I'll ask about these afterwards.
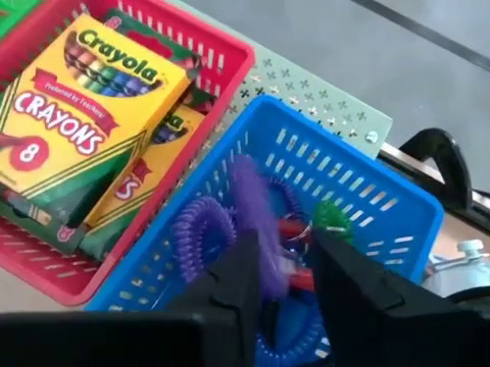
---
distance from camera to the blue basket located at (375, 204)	17.0 centimeters
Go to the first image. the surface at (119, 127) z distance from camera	16.4 centimeters
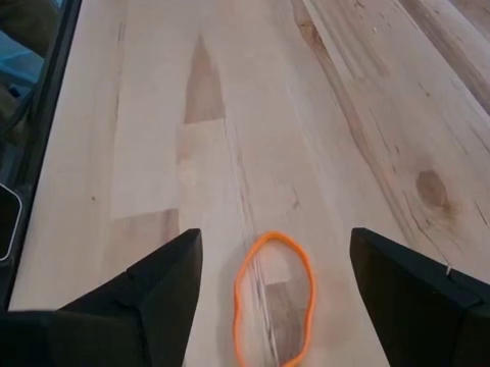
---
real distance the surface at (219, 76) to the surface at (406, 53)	15.6 centimeters
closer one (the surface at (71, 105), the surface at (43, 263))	the surface at (43, 263)
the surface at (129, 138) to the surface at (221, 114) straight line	7.0 centimeters
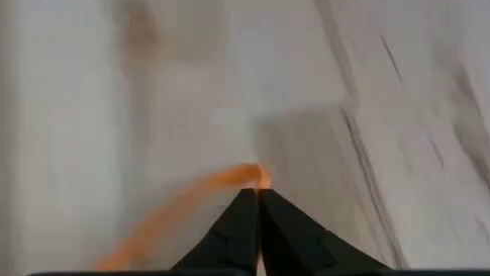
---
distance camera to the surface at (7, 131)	12.2 centimeters
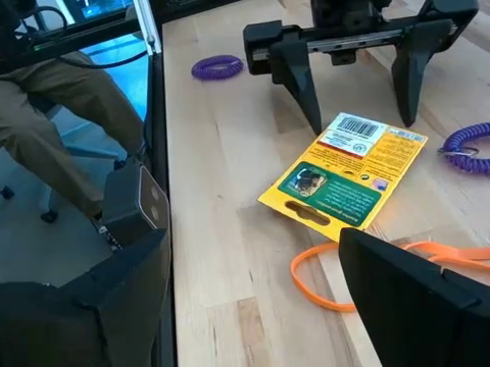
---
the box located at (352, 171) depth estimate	23.7 centimeters
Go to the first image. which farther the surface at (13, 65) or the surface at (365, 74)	the surface at (365, 74)
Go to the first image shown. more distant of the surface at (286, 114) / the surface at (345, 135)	the surface at (345, 135)
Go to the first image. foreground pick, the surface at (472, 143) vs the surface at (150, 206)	the surface at (150, 206)
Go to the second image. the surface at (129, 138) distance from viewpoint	24.1 centimeters
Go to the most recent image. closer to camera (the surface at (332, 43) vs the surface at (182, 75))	the surface at (332, 43)
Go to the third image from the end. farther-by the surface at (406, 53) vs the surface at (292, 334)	10.9 centimeters
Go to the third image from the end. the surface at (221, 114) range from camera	24.7 centimeters
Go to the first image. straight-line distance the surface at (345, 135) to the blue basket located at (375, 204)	7.9 centimeters
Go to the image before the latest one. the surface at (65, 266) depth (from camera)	11.0 centimeters
